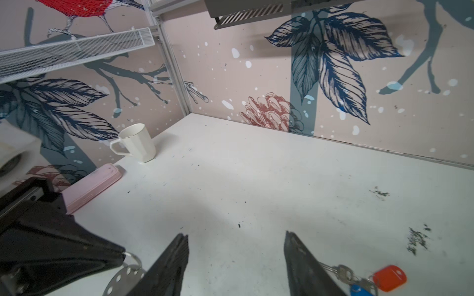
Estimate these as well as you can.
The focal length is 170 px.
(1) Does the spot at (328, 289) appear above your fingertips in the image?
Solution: No
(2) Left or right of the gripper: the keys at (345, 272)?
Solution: Right
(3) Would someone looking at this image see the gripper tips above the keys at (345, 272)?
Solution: Yes
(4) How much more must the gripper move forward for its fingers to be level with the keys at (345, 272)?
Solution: 87 millimeters
